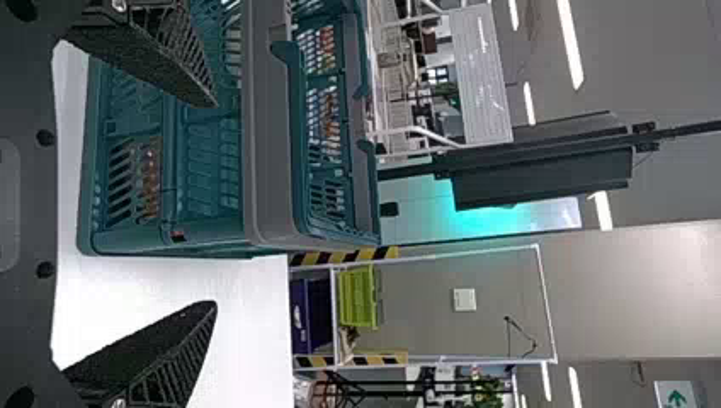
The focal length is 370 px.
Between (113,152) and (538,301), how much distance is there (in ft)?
7.19

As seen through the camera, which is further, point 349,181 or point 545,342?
point 545,342

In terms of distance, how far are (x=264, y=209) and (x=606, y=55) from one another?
4.46 metres

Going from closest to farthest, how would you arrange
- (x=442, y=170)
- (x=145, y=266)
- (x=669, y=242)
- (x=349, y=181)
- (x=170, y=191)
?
(x=170, y=191) < (x=145, y=266) < (x=349, y=181) < (x=442, y=170) < (x=669, y=242)

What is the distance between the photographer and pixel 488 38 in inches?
65.77

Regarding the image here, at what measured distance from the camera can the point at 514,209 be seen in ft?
7.31

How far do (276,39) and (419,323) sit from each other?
6.983 feet

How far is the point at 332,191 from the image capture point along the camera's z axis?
63.1 cm

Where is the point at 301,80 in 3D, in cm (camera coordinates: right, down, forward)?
(-5.8, -11.1, 33.6)

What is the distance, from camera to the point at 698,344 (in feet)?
6.11

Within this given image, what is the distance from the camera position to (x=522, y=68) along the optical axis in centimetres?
646.1

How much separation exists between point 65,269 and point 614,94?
13.844 feet

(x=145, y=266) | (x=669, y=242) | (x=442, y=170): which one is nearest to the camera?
(x=145, y=266)

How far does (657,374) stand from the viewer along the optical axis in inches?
118.82

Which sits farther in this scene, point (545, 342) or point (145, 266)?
point (545, 342)

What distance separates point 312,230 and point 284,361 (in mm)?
538

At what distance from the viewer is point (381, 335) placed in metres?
2.29

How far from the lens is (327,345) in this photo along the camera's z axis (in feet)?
7.30

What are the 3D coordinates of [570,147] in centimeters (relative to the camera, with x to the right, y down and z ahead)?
(81.1, -22.0, 145.7)

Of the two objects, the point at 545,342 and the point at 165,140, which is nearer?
the point at 165,140

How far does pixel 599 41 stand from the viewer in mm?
3845

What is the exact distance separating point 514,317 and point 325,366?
3.692 ft

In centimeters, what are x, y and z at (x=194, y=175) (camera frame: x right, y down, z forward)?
(-16.5, -2.6, 35.4)
